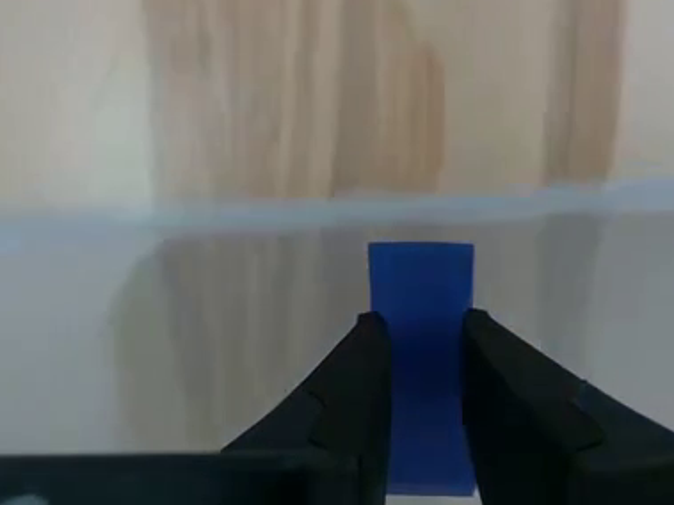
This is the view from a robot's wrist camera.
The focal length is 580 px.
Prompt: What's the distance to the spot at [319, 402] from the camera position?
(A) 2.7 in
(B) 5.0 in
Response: (A) 2.7 in

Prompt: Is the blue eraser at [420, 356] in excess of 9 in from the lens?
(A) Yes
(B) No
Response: (B) No

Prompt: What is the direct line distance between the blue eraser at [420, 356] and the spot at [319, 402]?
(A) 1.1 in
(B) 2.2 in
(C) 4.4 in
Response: (A) 1.1 in

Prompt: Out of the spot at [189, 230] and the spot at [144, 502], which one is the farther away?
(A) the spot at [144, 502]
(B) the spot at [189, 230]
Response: (B) the spot at [189, 230]

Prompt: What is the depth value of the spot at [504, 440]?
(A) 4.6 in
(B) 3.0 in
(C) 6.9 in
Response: (B) 3.0 in

